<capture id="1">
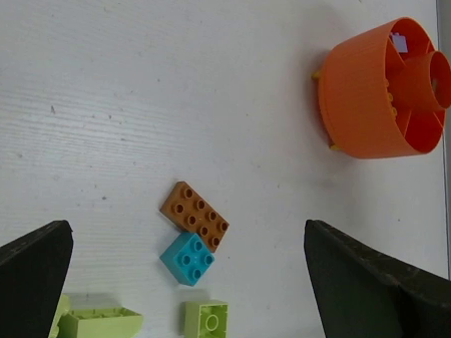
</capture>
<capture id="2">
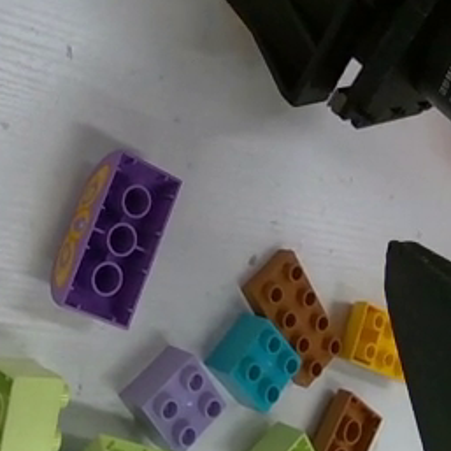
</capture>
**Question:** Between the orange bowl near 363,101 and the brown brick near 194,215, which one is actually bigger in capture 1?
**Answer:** the orange bowl

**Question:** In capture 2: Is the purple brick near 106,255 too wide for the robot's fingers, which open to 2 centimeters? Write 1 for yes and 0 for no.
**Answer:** 1

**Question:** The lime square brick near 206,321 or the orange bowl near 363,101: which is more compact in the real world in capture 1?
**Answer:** the lime square brick

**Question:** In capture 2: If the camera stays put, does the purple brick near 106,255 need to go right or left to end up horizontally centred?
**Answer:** right

